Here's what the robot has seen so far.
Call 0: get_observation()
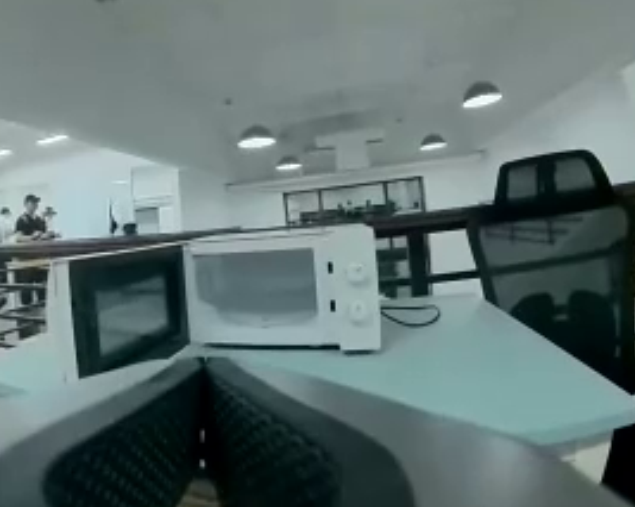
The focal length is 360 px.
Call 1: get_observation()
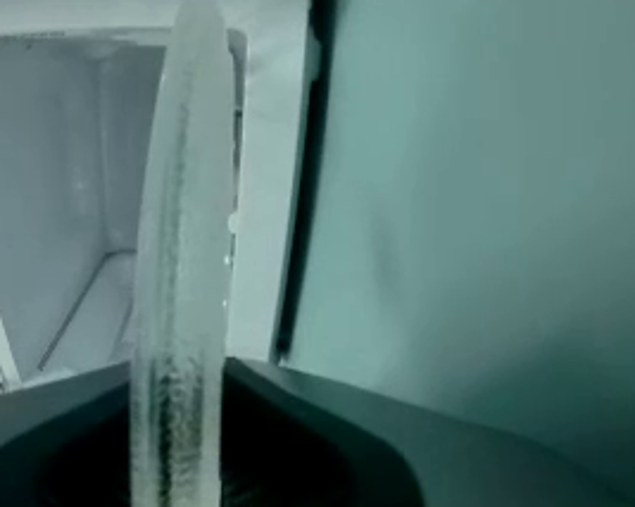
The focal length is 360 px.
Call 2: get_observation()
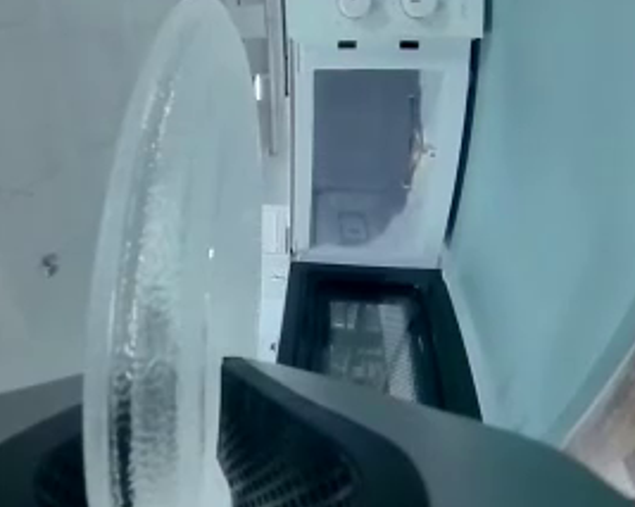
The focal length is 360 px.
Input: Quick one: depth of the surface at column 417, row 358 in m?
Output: Approx. 0.51 meters.
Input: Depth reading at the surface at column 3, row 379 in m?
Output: Approx. 2.28 meters.
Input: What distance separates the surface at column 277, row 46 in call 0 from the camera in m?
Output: Approx. 3.87 meters.
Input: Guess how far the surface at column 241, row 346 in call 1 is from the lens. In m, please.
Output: Approx. 0.27 meters.
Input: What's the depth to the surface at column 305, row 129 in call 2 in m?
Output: Approx. 0.51 meters.
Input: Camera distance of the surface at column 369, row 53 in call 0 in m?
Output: Approx. 4.25 meters.
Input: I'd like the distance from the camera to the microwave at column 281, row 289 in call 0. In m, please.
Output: Approx. 0.88 meters.
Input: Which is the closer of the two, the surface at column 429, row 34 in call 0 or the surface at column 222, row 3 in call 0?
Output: The surface at column 222, row 3 in call 0.
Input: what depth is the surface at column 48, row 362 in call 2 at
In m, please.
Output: Approx. 2.75 meters.
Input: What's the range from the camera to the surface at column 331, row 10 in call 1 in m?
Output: Approx. 0.18 meters.
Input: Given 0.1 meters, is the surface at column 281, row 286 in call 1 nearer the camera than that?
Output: No.
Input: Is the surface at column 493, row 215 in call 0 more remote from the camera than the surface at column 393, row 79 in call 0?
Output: No.
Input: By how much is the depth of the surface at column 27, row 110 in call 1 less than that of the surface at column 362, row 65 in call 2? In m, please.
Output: 0.24 meters.
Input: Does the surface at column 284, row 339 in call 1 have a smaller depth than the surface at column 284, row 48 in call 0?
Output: Yes.
